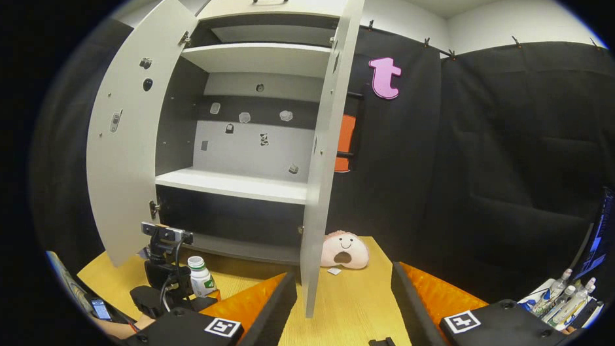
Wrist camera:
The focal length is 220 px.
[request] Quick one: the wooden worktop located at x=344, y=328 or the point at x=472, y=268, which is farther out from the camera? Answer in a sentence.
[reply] My answer is the point at x=472, y=268.
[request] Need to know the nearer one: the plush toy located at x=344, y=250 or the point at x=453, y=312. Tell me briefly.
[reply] The point at x=453, y=312, it seems.
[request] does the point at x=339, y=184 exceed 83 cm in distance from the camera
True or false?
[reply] true
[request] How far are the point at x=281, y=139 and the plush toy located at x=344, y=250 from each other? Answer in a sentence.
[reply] It comes to 55.4 cm.
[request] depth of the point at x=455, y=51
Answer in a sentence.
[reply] Its depth is about 96.3 cm.
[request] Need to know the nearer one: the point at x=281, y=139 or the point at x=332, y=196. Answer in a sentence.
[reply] It looks like the point at x=281, y=139 is nearer.
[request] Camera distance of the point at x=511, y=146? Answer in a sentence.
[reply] It's about 60.8 cm away.
